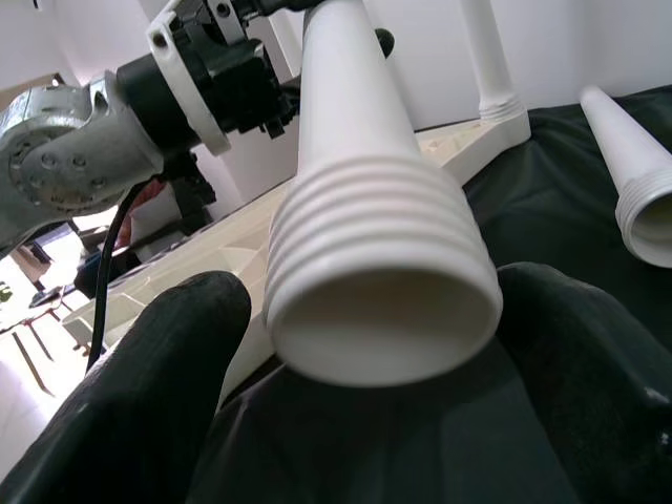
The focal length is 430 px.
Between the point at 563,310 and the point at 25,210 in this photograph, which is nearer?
the point at 563,310

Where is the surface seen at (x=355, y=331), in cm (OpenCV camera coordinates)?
(0.4, 1.7, 8.7)

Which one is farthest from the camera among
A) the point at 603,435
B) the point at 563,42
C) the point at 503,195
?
the point at 563,42

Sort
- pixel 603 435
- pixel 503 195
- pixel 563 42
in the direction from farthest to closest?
1. pixel 563 42
2. pixel 503 195
3. pixel 603 435

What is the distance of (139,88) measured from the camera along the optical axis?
7.92 inches

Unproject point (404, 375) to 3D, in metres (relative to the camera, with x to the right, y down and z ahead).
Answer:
(0.013, 0.026, 0.084)

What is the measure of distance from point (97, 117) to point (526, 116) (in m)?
0.46

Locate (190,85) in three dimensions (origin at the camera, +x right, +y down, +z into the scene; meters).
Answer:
(-0.068, -0.075, 0.198)

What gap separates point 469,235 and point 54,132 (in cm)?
20.2

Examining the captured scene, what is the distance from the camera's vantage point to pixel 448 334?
3.26 inches

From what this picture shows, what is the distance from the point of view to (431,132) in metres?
0.60

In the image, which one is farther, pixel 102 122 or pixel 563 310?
pixel 102 122

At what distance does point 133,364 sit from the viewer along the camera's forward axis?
61 mm

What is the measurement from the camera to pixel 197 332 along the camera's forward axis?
0.242ft

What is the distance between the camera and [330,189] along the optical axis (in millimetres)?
75

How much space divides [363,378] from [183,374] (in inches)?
1.39

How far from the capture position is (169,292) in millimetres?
80

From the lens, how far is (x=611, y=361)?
2.42 inches

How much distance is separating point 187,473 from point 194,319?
0.079ft

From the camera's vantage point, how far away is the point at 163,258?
0.54 metres

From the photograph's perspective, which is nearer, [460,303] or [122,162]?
[460,303]

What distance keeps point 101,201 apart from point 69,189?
15 mm

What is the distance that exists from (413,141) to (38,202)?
19.4 cm
